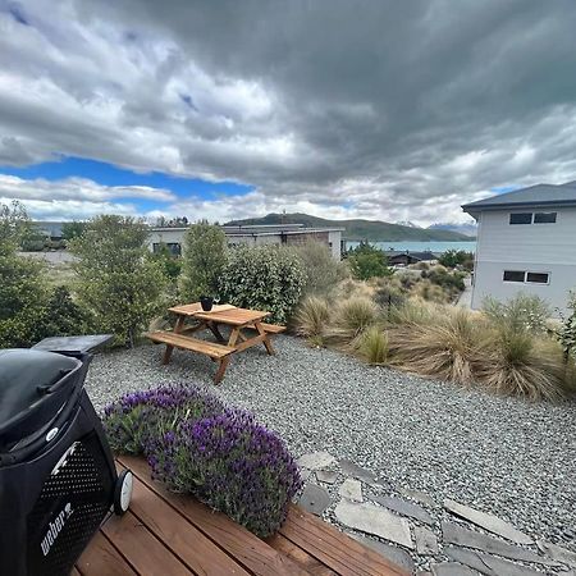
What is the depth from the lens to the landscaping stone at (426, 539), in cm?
149.1
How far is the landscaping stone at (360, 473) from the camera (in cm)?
201.0
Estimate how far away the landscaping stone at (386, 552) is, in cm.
142.3
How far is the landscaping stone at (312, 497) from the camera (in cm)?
174.2
